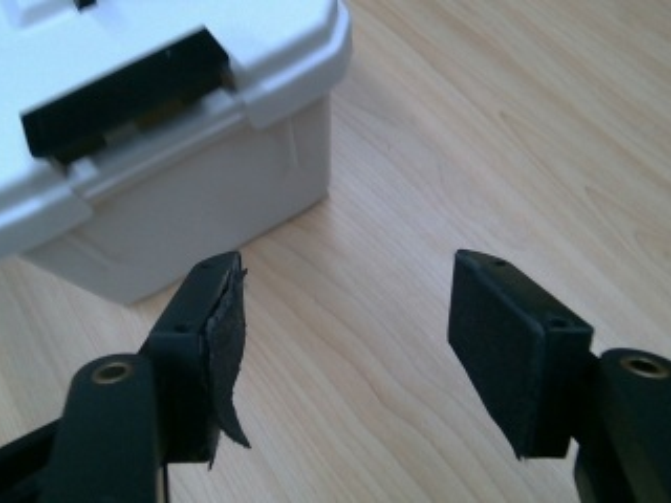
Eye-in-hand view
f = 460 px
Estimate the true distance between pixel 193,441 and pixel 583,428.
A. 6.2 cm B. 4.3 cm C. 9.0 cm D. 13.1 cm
A

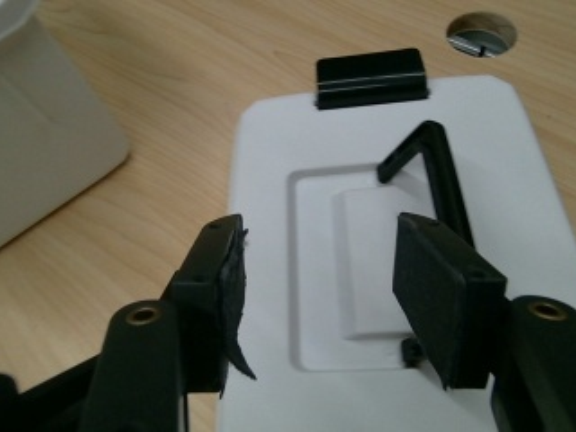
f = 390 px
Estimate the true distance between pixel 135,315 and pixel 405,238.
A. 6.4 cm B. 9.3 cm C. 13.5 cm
A

